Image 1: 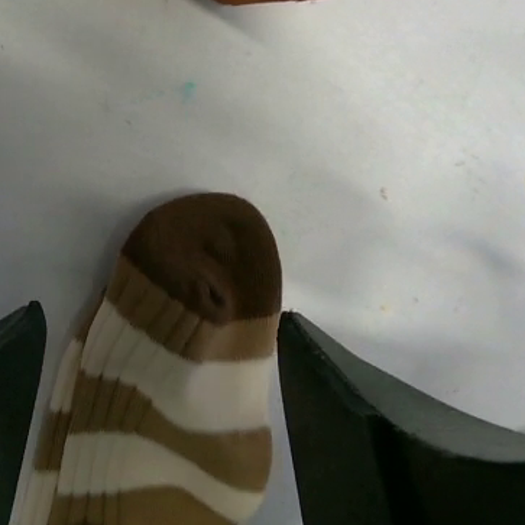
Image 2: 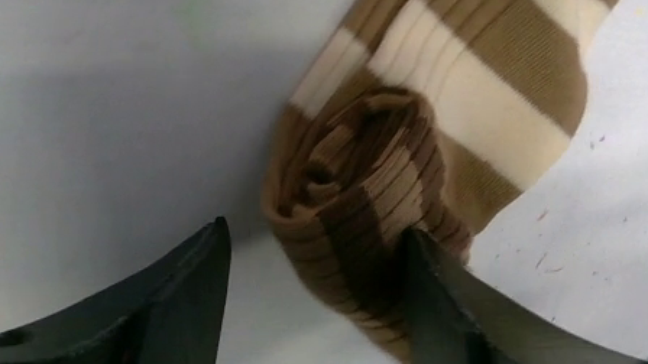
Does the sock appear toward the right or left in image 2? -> Right
